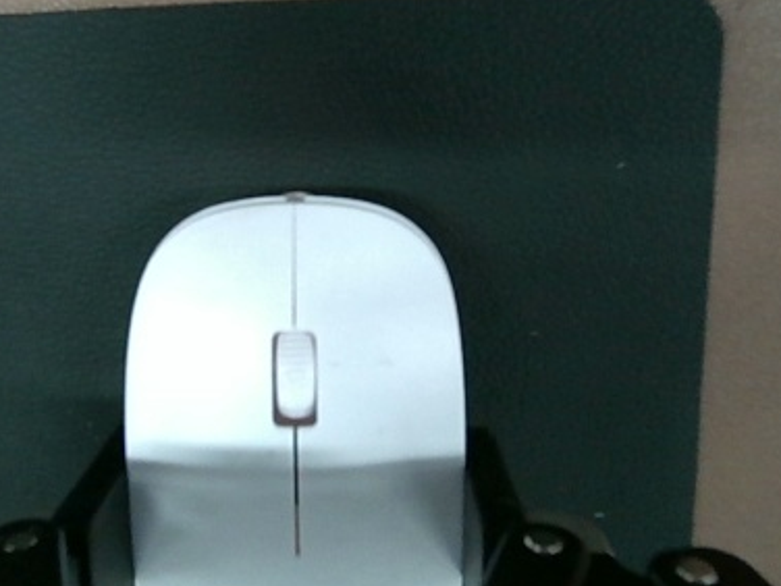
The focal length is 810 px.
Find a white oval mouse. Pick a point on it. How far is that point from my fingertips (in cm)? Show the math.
Where the fingertips would meet: pixel (302, 494), depth ≈ 16.4 cm
White oval mouse: pixel (298, 404), depth ≈ 13.5 cm
Ahead = object depth − fingertip depth = 13.5 − 16.4 = -2.9 cm
Right of the fingertips ≈ 0.1 cm
Down from the fingertips ≈ -2.6 cm
Straight-line distance = √(ahead² + right² + down²) = √((-2.9)² + 0.1² + (-2.6)²) = 3.9 cm
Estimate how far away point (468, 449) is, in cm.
14.8
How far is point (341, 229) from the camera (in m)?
0.138
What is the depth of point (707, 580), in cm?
10.3
